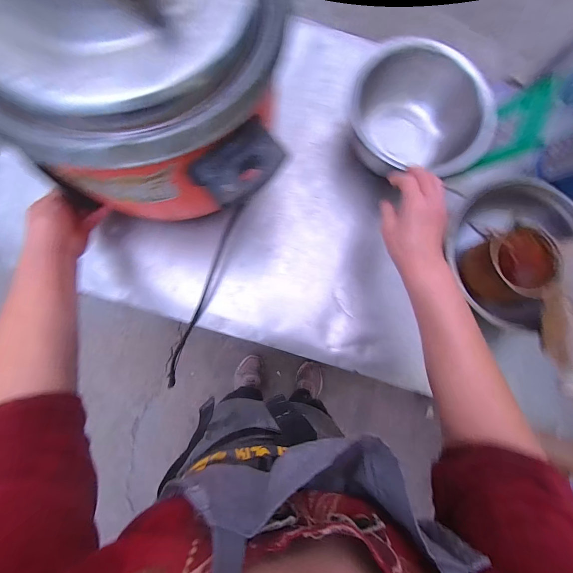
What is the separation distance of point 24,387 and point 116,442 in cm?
107.2

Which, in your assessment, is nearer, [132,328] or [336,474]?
[336,474]

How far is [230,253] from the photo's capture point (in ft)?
1.599

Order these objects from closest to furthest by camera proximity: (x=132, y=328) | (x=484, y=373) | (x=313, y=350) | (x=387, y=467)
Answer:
(x=387, y=467), (x=484, y=373), (x=313, y=350), (x=132, y=328)

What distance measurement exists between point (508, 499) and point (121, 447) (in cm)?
130.3

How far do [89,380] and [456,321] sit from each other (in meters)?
1.295

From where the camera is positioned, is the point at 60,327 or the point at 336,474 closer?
the point at 336,474

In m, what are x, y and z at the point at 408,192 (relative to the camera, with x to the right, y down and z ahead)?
(0.148, -0.114, 0.364)

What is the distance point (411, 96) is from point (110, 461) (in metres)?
1.462

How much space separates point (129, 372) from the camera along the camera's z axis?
1.192 m

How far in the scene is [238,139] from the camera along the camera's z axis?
0.295 metres

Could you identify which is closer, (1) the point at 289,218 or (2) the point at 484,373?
(2) the point at 484,373

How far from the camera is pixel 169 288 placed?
0.485m

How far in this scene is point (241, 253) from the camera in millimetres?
489

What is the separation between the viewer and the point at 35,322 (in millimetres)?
314

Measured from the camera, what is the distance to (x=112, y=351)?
46.89 inches

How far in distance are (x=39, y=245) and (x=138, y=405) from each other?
40.45 inches

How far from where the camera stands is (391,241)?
0.375 m

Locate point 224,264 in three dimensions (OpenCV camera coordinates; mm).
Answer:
(-101, -35, 484)

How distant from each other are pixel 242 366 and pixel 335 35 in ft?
3.384

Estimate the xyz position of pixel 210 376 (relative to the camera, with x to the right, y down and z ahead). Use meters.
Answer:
(-0.313, 0.370, 1.230)

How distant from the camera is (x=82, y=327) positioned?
1.145m

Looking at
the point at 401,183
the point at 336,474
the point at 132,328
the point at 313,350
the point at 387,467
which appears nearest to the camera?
the point at 387,467
